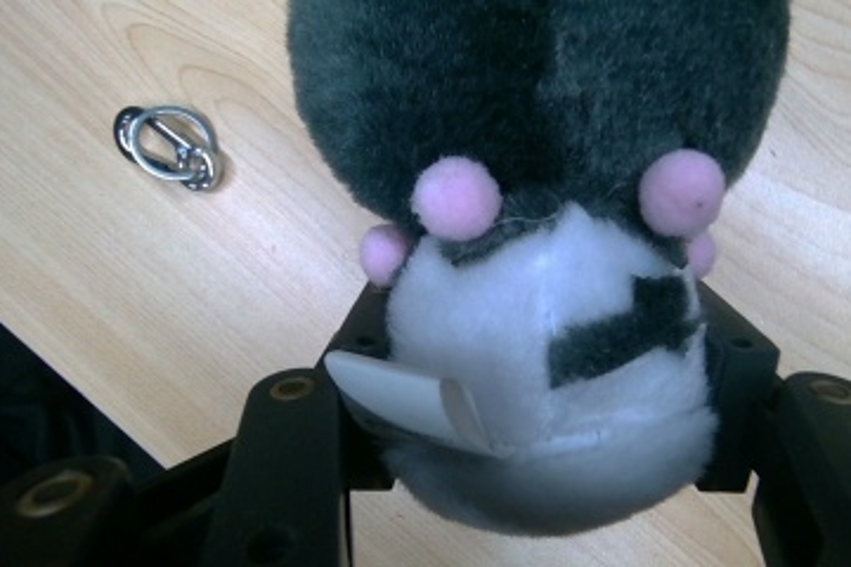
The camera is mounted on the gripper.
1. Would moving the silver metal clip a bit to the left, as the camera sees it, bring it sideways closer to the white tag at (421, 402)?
no
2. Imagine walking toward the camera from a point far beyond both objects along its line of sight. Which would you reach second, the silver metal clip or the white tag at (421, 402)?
the white tag
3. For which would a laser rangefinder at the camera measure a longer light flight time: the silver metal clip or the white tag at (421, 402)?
the silver metal clip
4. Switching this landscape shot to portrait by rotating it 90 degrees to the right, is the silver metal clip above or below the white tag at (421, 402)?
above
